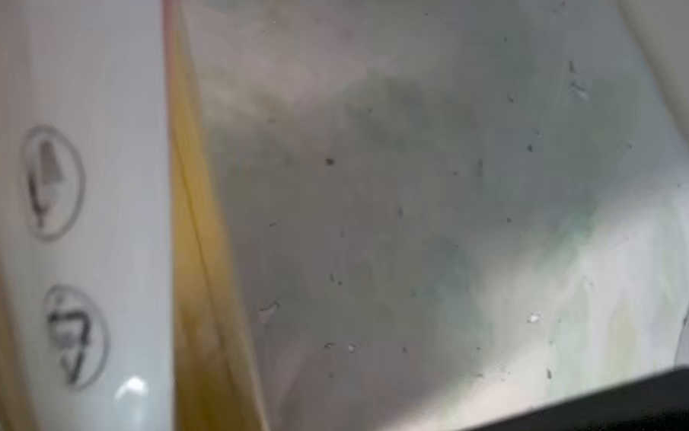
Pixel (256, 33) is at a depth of 5.5 in.
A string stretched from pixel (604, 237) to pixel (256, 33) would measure 6.5 in.
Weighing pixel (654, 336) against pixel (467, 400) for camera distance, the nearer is pixel (467, 400).
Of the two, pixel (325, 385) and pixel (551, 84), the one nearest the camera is pixel (325, 385).
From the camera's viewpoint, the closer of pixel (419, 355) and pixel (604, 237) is pixel (419, 355).
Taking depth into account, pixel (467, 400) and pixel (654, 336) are 4.6 in apart.
